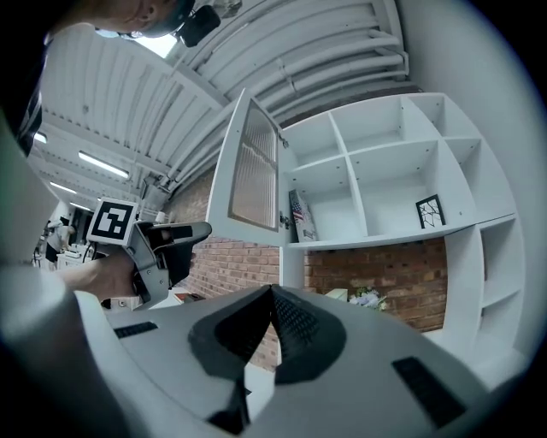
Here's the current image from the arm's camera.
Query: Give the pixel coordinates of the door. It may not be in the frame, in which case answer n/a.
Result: (x=249, y=162)
